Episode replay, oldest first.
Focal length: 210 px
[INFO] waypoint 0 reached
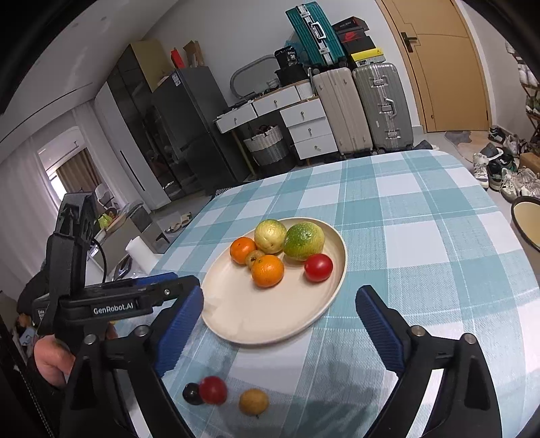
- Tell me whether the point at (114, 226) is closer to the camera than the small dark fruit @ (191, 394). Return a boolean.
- false
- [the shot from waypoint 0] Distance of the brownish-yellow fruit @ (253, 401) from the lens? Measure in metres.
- 0.133 metres, roughly.
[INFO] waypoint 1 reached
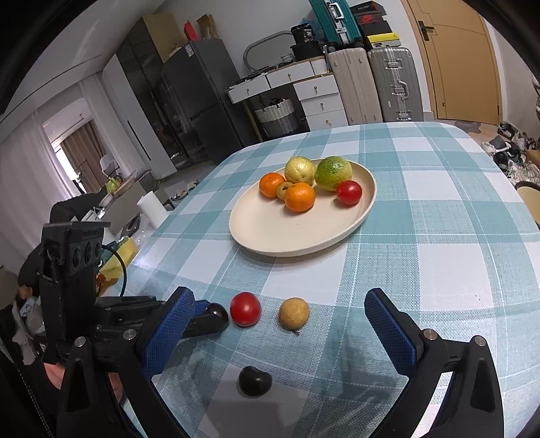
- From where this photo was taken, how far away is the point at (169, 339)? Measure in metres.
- That's 0.074 metres.
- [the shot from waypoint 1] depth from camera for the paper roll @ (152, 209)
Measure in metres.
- About 0.638 metres.
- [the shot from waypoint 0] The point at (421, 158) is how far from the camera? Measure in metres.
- 0.352 metres, roughly.
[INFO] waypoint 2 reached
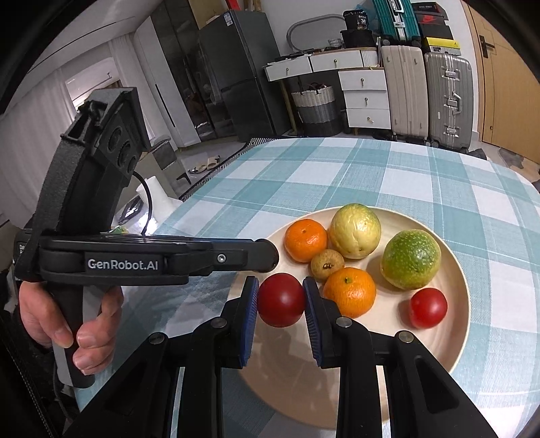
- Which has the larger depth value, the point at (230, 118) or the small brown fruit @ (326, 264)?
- Farther: the point at (230, 118)
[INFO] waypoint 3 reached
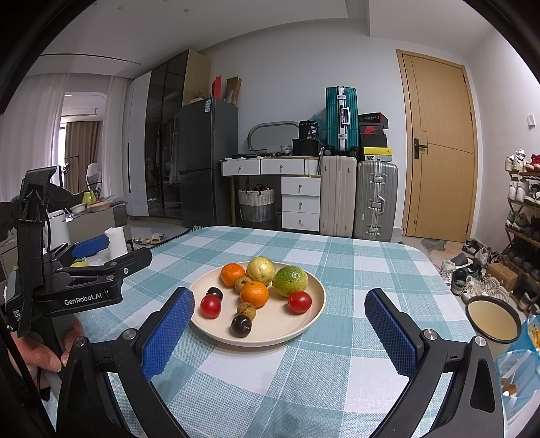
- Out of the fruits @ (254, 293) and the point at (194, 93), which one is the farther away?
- The point at (194, 93) lies farther out.
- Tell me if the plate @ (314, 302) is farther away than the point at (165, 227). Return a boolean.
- false
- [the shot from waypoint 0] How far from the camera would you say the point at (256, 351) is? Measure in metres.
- Maybe 0.196 metres.
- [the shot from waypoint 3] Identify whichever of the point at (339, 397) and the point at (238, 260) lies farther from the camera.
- It's the point at (238, 260).
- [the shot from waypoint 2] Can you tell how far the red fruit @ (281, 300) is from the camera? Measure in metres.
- That's 0.097 metres.
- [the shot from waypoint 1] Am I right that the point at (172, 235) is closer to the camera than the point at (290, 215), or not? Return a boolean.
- false
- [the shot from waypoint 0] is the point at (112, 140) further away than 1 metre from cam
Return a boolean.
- true
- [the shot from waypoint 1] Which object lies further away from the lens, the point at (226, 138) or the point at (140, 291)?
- The point at (226, 138), I'd say.
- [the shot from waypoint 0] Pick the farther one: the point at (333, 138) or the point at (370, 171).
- The point at (333, 138) is deeper.
